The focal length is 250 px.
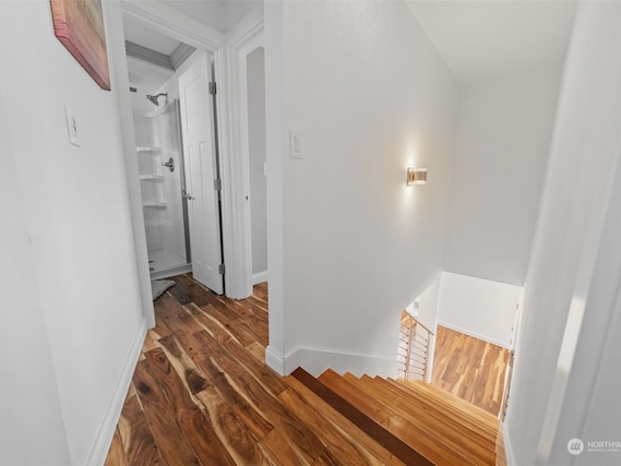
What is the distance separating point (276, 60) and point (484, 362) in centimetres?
601

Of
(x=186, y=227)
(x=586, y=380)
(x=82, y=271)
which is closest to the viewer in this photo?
(x=586, y=380)

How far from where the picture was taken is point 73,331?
79 centimetres

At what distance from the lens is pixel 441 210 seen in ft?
11.6

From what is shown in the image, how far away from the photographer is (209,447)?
97 cm

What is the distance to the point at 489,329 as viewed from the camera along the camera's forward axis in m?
5.24

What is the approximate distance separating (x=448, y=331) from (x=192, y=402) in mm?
5916

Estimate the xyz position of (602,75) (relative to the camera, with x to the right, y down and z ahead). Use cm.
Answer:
(84, -45, 76)

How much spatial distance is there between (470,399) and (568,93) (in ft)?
15.0

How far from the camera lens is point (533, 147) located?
10.2 feet

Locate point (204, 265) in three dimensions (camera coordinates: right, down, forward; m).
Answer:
(-1.12, 0.34, 2.56)

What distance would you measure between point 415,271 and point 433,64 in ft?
7.28

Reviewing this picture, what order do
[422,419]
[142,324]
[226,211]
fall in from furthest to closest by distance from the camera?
[226,211], [142,324], [422,419]

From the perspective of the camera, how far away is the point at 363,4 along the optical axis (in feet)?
5.02

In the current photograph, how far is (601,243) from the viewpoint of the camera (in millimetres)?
407

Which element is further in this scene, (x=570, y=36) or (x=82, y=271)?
(x=570, y=36)

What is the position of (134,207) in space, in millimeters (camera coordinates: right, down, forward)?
(-1173, -166, 1598)

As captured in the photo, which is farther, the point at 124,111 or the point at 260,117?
the point at 260,117

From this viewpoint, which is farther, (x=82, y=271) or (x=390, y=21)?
(x=390, y=21)

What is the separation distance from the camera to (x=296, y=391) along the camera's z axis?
128 cm

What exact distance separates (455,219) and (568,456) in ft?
12.2

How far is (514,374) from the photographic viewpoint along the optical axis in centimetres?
175

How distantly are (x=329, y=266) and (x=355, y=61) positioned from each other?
1.27 metres
